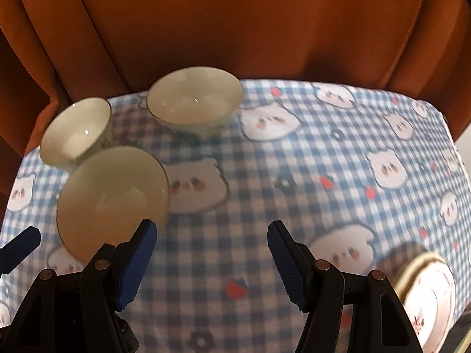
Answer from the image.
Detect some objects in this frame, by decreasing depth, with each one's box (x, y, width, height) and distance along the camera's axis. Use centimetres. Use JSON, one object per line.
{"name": "cream ceramic bowl", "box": [146, 67, 98, 73], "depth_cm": 29.2}
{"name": "cream ceramic bowl", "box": [40, 97, 73, 76], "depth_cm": 27.5}
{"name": "cream ceramic bowl", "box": [57, 146, 112, 116], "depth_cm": 21.4}

